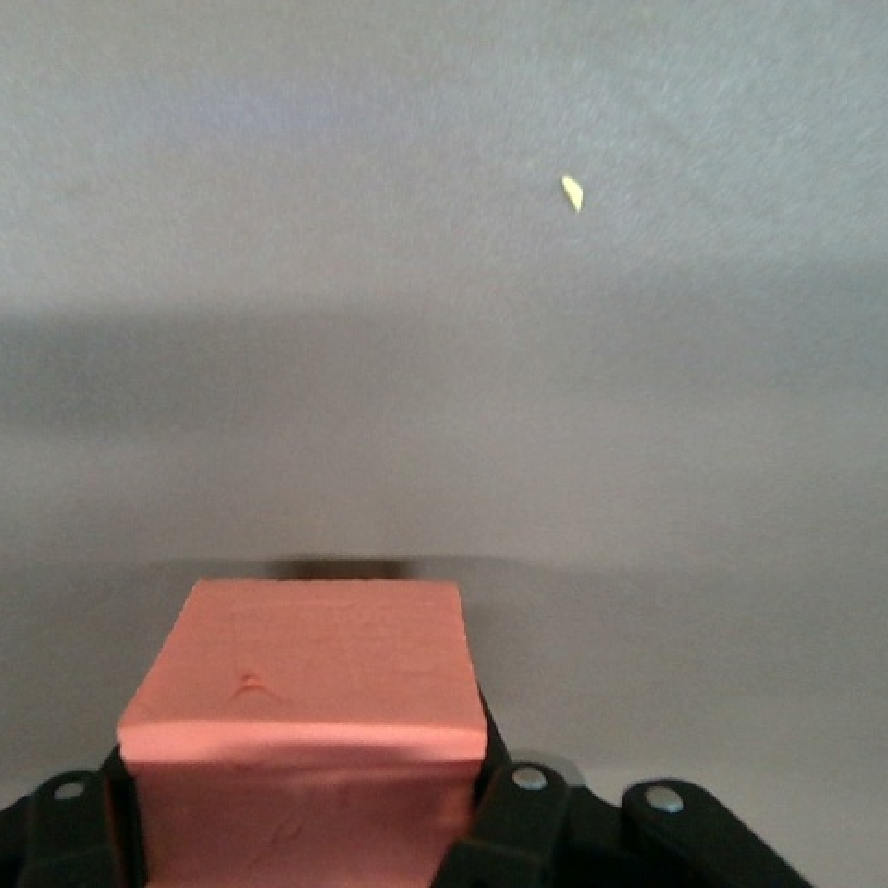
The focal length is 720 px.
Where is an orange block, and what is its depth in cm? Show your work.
Location: (302, 729)
Edges: (119, 734), (485, 734)
Span in pixels = 485 − 119 = 366 px
Real span ≈ 6.0 cm
Distance = focal length × real span / span in pixels = 720 × 6.0 / 366 = 11.8 cm
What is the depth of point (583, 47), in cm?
15.8
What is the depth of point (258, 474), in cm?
18.7
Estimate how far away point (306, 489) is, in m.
0.188
